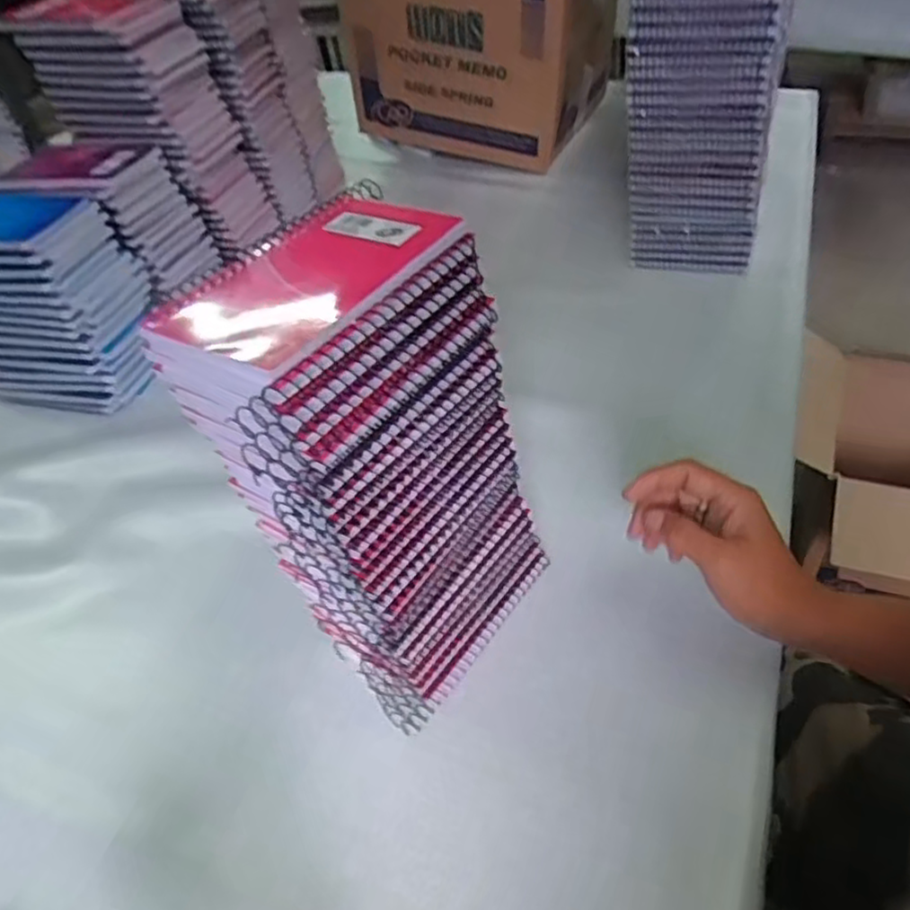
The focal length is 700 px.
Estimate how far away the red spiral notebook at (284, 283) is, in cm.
31.7
